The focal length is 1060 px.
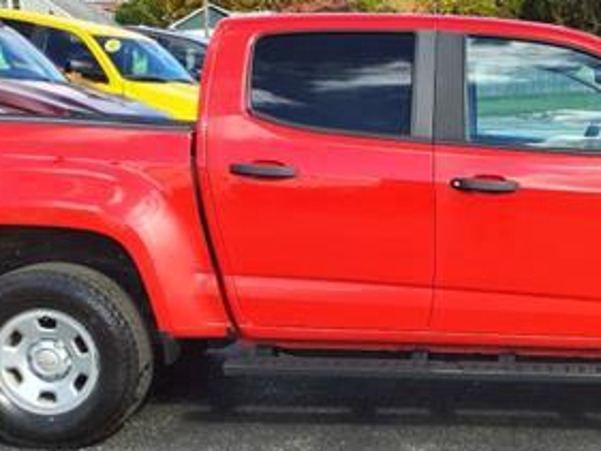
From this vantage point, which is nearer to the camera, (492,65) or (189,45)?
(492,65)

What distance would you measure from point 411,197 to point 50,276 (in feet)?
5.26

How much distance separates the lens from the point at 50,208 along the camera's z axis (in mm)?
4655

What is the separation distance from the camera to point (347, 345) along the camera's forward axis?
15.4 feet

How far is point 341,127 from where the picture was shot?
4.58m

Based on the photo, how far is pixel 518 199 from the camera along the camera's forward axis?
4.35 m

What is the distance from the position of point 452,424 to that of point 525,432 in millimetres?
365

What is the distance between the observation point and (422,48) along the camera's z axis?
4582 millimetres

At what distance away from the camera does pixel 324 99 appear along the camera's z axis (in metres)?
4.62

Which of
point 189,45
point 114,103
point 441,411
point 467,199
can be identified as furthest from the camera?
point 189,45

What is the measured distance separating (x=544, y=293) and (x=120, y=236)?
1.80 meters

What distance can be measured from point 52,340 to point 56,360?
86mm

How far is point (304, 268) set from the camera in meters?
4.58

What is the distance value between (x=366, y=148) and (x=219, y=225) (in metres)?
0.70

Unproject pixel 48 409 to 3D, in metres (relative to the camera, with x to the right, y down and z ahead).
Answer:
(-1.10, 0.81, 4.78)

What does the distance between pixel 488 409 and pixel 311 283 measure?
124cm

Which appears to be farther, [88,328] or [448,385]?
[448,385]

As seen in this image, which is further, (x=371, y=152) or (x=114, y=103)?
(x=114, y=103)

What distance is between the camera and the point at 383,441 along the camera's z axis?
4.81 meters

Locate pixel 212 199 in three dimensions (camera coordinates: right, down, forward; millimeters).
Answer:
(-361, -103, 4564)

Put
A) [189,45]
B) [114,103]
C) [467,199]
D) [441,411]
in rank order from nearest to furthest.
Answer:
1. [467,199]
2. [441,411]
3. [114,103]
4. [189,45]

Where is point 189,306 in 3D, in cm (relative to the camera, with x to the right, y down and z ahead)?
(-47, 35, 466)

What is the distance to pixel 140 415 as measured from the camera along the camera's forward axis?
5.29 meters
